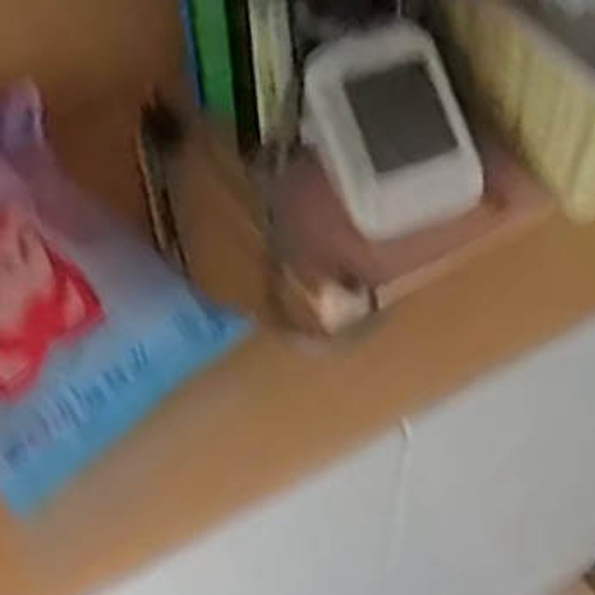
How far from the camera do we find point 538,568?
140.1cm

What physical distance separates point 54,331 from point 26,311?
20 mm

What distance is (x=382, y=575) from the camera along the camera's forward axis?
146.0cm

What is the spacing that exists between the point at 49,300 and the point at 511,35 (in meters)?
0.325

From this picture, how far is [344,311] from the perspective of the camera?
0.626m

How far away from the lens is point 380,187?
0.660m

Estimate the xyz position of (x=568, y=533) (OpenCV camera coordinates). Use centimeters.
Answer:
(37.7, 32.9, 137.3)

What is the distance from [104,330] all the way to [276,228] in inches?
5.33

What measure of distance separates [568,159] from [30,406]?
0.372 meters

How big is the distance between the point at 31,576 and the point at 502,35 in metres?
0.462

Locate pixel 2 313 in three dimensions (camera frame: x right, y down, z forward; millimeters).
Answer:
(-178, 10, 609)

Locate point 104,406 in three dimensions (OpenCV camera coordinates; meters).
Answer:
(-0.113, 0.064, 0.583)

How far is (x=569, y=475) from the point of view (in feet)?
4.416

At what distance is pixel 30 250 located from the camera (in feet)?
1.996

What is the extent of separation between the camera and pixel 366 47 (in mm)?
657

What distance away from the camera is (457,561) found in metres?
1.430

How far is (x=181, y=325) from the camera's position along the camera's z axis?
602 mm
